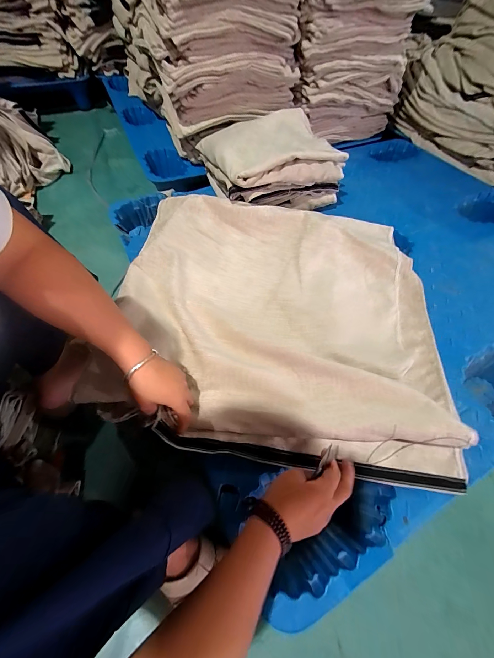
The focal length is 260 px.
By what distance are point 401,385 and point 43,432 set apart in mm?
708

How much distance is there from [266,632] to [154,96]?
159.0cm

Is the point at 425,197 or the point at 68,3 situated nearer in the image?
the point at 425,197

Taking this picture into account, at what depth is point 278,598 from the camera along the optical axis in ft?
1.098

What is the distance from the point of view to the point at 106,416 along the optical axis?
17.09 inches

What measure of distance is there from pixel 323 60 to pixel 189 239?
30.22 inches

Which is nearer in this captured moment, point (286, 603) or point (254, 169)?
point (286, 603)

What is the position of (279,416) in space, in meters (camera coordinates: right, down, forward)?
(0.053, 0.142, 0.425)

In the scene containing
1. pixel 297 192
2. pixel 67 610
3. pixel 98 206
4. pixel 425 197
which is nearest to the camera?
pixel 67 610

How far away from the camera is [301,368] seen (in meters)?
0.460

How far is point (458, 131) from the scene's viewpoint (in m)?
0.925

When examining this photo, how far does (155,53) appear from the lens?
0.752m

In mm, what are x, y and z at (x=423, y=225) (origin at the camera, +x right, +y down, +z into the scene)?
(505, -295, 751)

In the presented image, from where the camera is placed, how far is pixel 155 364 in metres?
0.386

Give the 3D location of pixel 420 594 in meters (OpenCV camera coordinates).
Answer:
(0.294, 0.449, 0.445)

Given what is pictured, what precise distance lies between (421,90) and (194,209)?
105.9cm

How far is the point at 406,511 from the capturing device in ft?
1.259

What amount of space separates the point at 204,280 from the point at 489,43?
1.211 m

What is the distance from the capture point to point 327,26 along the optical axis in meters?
0.779

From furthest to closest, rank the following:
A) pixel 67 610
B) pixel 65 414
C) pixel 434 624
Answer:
1. pixel 65 414
2. pixel 434 624
3. pixel 67 610

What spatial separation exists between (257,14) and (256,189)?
507 millimetres

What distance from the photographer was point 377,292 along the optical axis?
61.1 cm

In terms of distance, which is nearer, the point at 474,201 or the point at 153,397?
the point at 153,397
